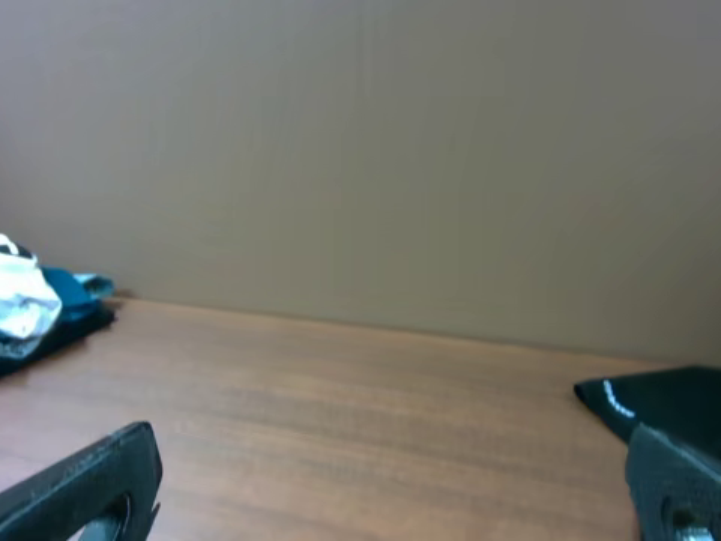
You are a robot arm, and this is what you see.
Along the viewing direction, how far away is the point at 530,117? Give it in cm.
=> 52.1 centimetres.
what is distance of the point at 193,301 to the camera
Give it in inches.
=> 31.0 inches.
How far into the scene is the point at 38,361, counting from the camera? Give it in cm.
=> 64.7 centimetres.
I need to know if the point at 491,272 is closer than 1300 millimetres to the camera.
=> Yes.
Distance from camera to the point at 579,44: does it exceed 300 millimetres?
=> Yes.
